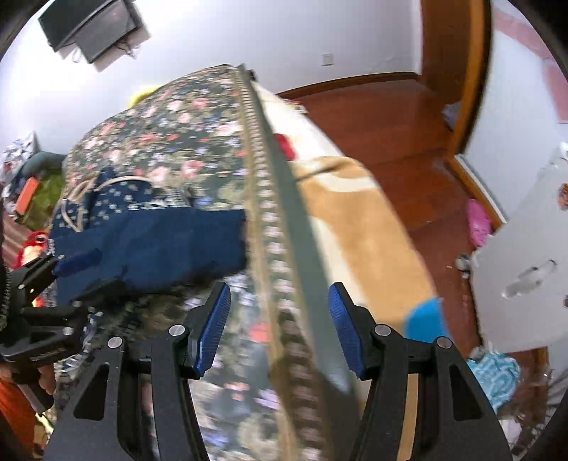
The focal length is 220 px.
Question: Which one is more in the foreground, the garment at (153, 244) or point (390, 272)? Reply in plain English.
Answer: The nearer to the camera, of the garment at (153, 244) and point (390, 272), is point (390, 272).

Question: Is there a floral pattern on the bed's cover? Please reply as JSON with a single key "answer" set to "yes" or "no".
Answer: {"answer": "yes"}

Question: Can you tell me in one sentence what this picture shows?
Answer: A robot gripper's view of a bedroom, with dark blue clothing lying on a bed with a floral cover, a reddish-brown floor beside it and a doorway beyond.

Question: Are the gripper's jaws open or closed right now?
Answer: The gripper is open.

Question: Identify whichever of the bed at (125, 144) and point (413, 120) lies farther from the camera. Reply in plain English.
Answer: Looking at the bed at (125, 144) and point (413, 120), the one further back is point (413, 120).

